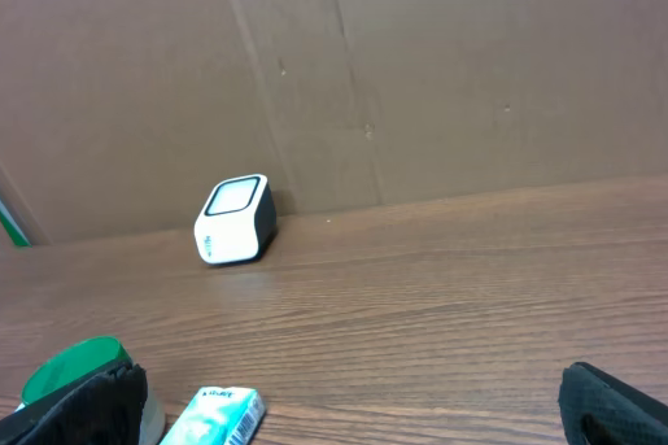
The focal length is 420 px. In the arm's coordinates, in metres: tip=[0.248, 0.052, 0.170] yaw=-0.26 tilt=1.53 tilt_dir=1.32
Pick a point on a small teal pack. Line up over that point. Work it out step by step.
Small teal pack: at (213, 430)
Spot straight below the gripper: below the picture
Error right in the picture ≈ -0.143 m
Error up in the picture ≈ 0.130 m
Picture right, in the arm's axes = (cos(yaw), sin(yaw)) = (cos(-0.26), sin(-0.26)) = (0.966, -0.257)
Picture up, in the arm's axes = (-sin(yaw), cos(yaw)) = (0.257, 0.966)
Move = error right × picture right + error up × picture up = -0.143 × (0.966, -0.257) + 0.130 × (0.257, 0.966) = (-0.105, 0.162) m
New position = tip + move = (0.248, 0.052) + (-0.105, 0.162) = (0.143, 0.214) m
Distance to move = √((-0.105)² + 0.162²) = 0.193 m
Lined up before moving (within 0.02 m)? 0.193 ≥ 0.02, so no
